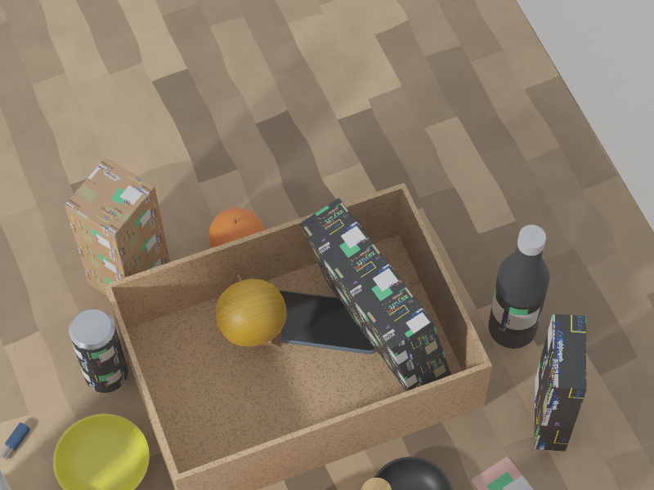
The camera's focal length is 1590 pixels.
What distance separates the box at (560,382) from the camera?
Depth: 5.7 feet.
